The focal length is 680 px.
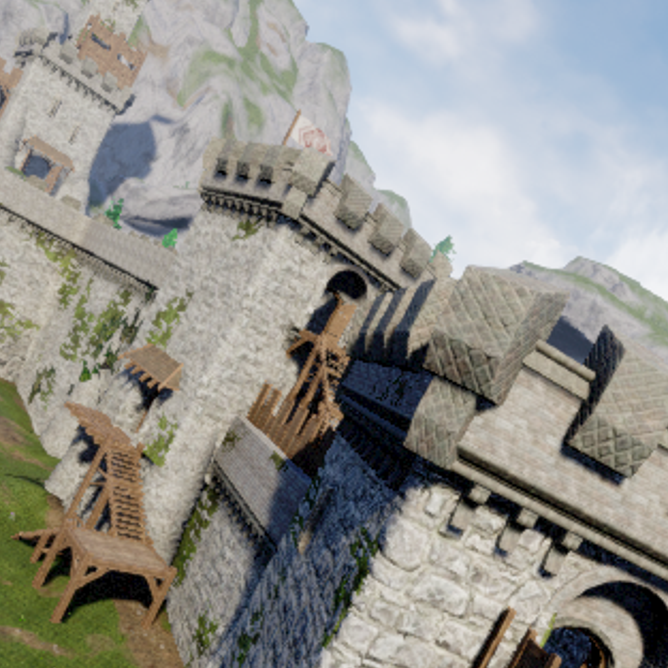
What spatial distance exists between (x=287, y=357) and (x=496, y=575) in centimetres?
2643

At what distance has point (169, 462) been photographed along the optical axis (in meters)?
35.1

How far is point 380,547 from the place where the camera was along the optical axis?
11.5m

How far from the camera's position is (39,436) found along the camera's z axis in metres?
52.2

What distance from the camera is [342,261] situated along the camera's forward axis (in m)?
37.9

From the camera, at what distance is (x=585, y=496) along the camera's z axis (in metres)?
11.1

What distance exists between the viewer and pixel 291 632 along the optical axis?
14078 mm

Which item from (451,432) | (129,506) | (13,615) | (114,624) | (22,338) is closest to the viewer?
(451,432)

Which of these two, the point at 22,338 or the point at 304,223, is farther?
the point at 22,338

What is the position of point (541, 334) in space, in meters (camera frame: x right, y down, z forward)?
(3.44, 0.02, 11.07)

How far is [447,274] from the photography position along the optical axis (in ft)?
134

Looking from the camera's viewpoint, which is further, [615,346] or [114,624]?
[114,624]

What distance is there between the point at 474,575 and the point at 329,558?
389cm

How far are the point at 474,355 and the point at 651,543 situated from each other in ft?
16.0

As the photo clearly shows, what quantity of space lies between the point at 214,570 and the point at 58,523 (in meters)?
12.2

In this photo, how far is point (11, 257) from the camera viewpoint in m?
62.9

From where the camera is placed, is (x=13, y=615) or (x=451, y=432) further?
(x=13, y=615)

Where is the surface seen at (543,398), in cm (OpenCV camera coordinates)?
(352, 107, 1104)

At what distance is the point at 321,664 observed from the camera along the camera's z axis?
11.3 metres

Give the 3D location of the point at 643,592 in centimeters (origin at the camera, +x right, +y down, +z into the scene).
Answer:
(631, 521, 1252)

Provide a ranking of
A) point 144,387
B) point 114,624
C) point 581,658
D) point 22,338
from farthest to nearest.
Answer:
point 22,338 → point 144,387 → point 114,624 → point 581,658

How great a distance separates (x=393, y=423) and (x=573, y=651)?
9564 millimetres

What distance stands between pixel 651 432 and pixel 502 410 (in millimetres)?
2560
